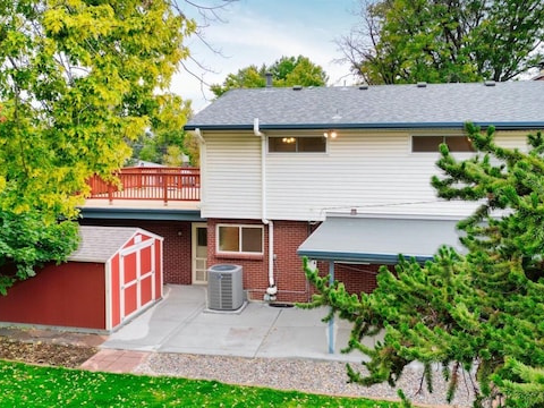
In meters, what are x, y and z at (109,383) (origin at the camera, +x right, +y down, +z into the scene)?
(-2.83, 3.13, 8.06)

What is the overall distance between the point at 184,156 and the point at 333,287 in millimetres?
37447

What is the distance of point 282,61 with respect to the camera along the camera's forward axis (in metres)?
47.5

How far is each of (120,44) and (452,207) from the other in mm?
9063

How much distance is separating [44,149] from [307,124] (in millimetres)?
6847

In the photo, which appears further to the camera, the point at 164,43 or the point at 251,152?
the point at 251,152

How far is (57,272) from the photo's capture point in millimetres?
11018

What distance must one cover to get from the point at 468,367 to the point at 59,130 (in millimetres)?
6253

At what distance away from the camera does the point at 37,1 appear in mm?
6773

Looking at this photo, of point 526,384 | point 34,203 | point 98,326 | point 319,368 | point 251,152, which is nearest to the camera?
point 526,384

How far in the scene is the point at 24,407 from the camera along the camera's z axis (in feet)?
23.5

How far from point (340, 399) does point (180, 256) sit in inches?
357

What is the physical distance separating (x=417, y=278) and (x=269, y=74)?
14968 millimetres

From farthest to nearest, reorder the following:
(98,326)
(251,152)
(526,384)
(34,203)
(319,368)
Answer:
1. (251,152)
2. (98,326)
3. (319,368)
4. (34,203)
5. (526,384)

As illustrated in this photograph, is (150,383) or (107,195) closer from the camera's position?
(150,383)

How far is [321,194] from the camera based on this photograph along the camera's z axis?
41.7ft

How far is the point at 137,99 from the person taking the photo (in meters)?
7.63

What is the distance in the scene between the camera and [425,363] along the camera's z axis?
2.95m

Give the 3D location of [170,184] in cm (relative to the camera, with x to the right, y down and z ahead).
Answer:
(-334, -65, 1524)

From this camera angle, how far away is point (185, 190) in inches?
587

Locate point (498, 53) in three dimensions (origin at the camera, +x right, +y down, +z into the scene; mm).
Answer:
(11986, -7960, 24274)

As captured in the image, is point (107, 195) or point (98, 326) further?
point (107, 195)

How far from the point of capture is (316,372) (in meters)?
8.70
